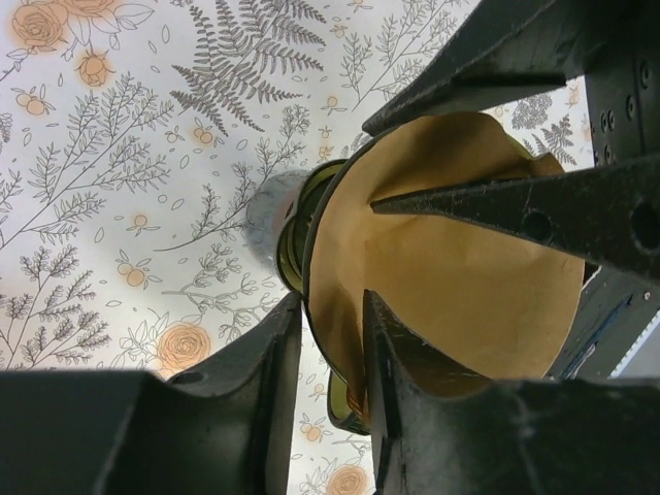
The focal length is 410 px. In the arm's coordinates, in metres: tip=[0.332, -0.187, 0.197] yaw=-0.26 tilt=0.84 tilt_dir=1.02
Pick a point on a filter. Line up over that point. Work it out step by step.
Filter: pixel (443, 278)
Where the gripper would land: (330, 301)
Error right in the image ≈ 0.049 m
Error up in the image ≈ 0.006 m
Image right, in the arm's axes = (cos(yaw), sin(yaw)) = (cos(-0.26), sin(-0.26)) = (0.966, -0.257)
Image up, in the arm's axes = (-sin(yaw), cos(yaw)) = (0.257, 0.966)
Move = error right × image right + error up × image up = 0.049 × (0.966, -0.257) + 0.006 × (0.257, 0.966) = (0.049, -0.007) m
New position = tip + move = (0.332, -0.187) + (0.049, -0.007) = (0.381, -0.194) m
Length of the move = √(0.049² + (-0.007)²) = 0.049 m
Lined up before the move (within 0.02 m)? 0.049 ≥ 0.02, so no
